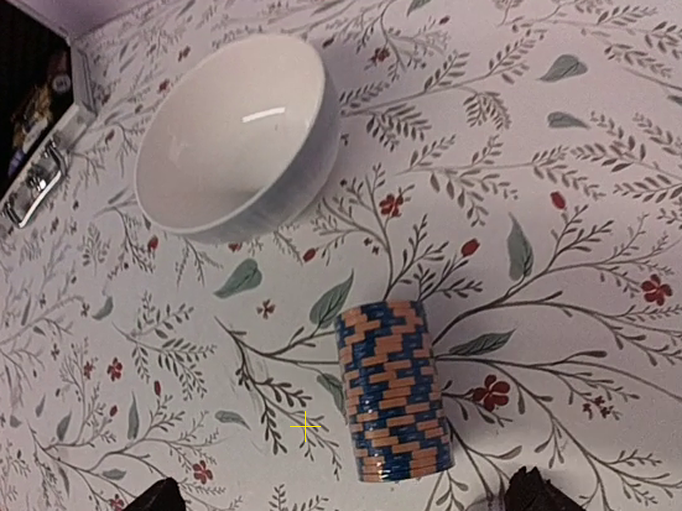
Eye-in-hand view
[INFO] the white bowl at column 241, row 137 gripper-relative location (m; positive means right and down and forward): (-0.06, -0.07, 0.19)
